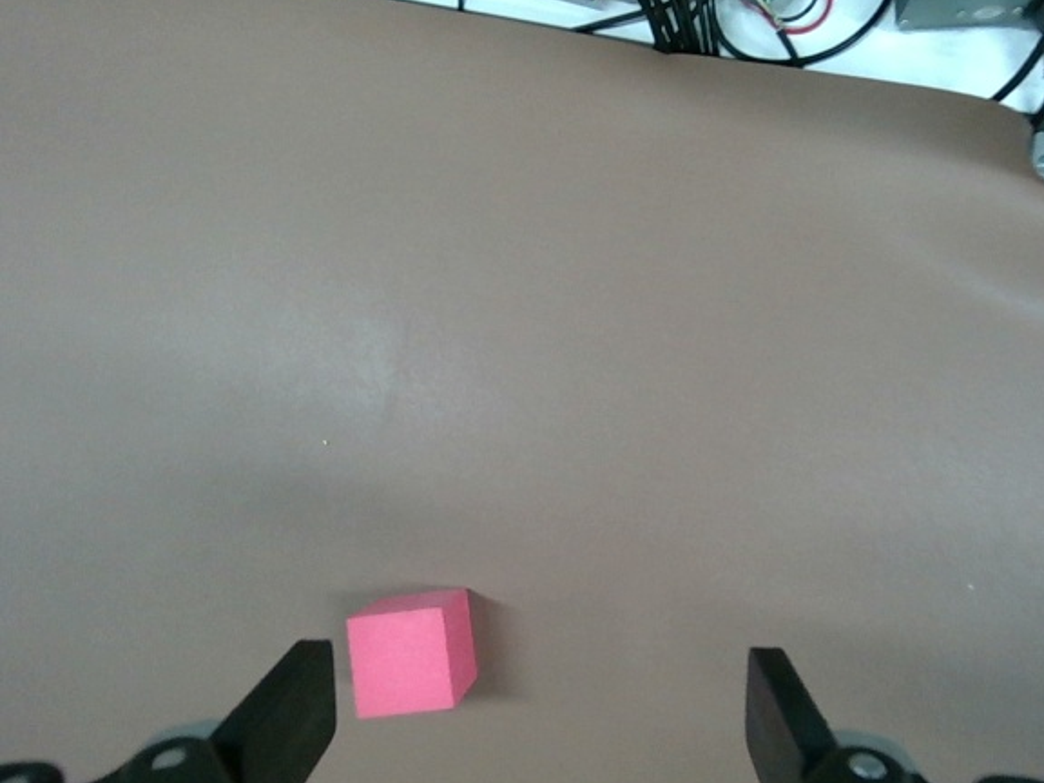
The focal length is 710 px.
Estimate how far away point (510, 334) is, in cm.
47.4
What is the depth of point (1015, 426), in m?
0.440
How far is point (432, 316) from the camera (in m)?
0.479
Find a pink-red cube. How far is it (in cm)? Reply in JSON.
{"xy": [414, 651], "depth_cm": 40.8}
